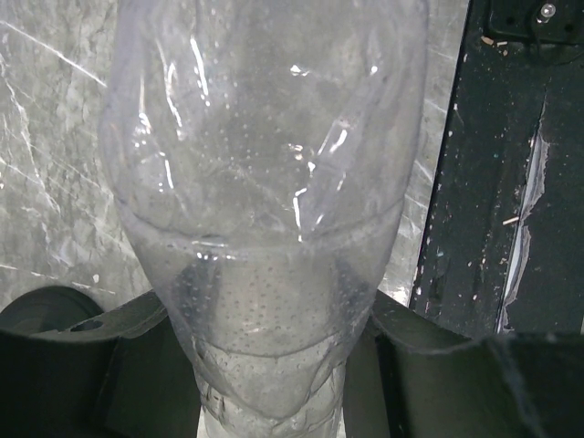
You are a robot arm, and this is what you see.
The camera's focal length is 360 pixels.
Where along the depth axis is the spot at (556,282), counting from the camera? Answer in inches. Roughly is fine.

About 10 inches

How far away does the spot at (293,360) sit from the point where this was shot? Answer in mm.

About 62 millimetres

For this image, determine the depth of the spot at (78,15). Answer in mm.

About 309 millimetres

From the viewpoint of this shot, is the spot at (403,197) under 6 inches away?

No

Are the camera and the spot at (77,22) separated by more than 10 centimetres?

Yes

